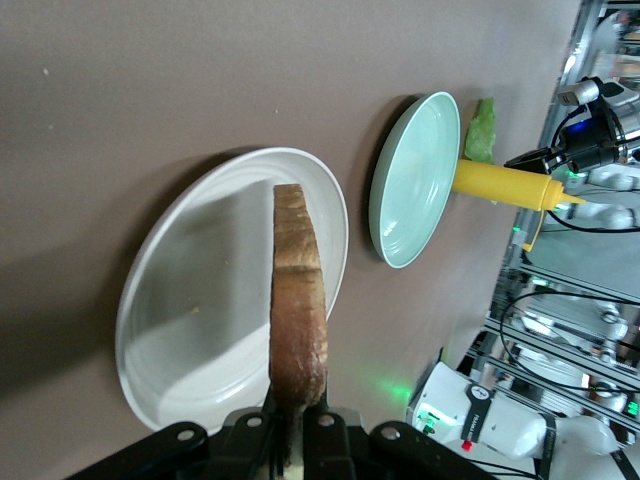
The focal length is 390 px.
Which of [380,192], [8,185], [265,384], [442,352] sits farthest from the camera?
[442,352]

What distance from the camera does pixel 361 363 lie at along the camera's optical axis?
533 millimetres

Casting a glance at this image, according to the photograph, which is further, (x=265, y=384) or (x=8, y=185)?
(x=265, y=384)

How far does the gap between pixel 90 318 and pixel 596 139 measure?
2.054 feet

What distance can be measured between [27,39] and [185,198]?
8.3 centimetres

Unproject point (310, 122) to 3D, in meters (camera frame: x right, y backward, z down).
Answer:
(-0.009, -0.286, -0.090)

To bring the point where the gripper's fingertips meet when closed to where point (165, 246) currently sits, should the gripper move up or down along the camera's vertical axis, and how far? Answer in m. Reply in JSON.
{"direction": "up", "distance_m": 0.061}

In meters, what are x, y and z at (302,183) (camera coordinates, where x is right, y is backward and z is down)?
(-0.015, -0.278, -0.044)

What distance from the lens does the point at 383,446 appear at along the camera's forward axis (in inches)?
4.10

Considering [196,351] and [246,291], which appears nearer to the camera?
[196,351]

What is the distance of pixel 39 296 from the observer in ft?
0.56

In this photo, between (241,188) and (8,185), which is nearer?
(8,185)

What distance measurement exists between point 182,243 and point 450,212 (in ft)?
1.76

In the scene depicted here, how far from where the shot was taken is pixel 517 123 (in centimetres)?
88.4

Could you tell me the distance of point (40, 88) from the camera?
149 millimetres

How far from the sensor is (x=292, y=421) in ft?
0.40

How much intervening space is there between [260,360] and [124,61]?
22.6 cm

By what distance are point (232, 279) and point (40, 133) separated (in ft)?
0.44

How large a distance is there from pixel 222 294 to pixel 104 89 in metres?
0.14

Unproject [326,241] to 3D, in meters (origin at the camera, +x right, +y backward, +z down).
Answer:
(0.003, -0.329, -0.002)

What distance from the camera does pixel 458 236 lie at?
75.9 cm

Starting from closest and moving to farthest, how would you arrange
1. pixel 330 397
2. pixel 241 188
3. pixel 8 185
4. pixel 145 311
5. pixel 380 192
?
pixel 8 185, pixel 145 311, pixel 241 188, pixel 380 192, pixel 330 397

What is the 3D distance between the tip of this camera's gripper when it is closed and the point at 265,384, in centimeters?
16.0

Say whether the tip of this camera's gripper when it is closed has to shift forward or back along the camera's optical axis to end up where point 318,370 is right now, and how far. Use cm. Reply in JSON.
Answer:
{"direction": "back", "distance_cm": 4.8}

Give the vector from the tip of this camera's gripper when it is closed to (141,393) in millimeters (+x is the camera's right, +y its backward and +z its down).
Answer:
(-89, -46, 19)

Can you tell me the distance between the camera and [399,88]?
14.90 inches

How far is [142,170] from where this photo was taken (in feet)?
0.63
